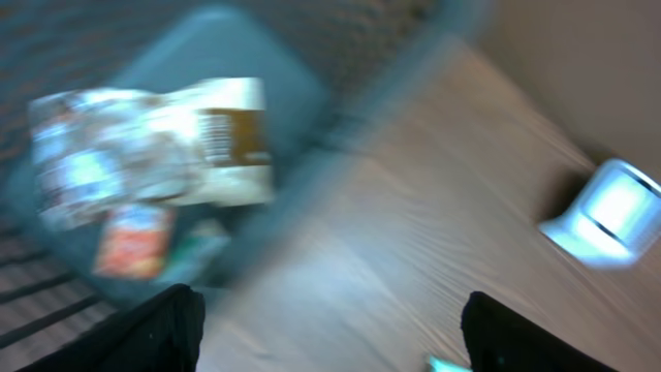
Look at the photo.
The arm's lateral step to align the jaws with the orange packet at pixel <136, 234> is 205 millimeters to the left.
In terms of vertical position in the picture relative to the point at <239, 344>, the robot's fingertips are further up.
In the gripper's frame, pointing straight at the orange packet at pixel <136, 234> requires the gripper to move down.
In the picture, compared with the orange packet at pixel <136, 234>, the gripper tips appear lower.
